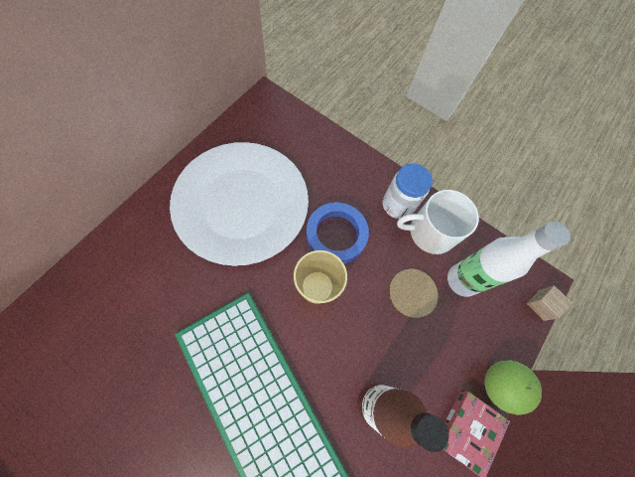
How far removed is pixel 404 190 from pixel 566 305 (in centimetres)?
33.0

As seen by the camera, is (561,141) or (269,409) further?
(561,141)

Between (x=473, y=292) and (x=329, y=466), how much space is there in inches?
13.60

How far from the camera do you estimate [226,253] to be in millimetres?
582

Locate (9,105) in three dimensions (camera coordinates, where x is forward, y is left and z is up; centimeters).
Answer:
(37.9, 34.5, 14.8)

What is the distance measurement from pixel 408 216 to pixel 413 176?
0.066m

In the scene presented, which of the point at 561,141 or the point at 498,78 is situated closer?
the point at 561,141

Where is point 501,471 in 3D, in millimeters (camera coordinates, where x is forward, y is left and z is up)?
(893, -485, -613)

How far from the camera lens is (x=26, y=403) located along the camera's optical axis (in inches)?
19.64

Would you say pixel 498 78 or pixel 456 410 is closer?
pixel 456 410

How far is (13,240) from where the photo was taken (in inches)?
19.07

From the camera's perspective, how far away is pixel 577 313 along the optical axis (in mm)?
1496

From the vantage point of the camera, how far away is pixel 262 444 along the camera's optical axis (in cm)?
48.7

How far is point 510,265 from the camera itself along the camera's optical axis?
1.477 feet

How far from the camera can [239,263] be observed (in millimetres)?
573

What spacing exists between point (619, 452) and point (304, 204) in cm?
77.2

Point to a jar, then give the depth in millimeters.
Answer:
[407,190], 546 millimeters

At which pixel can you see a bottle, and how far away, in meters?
(402, 417), 0.354 meters

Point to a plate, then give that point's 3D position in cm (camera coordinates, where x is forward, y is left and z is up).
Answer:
(238, 204), at (62.5, 14.6, 6.3)

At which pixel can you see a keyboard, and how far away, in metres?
(256,396), 0.505 metres

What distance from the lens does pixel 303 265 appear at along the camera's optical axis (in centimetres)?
53.7
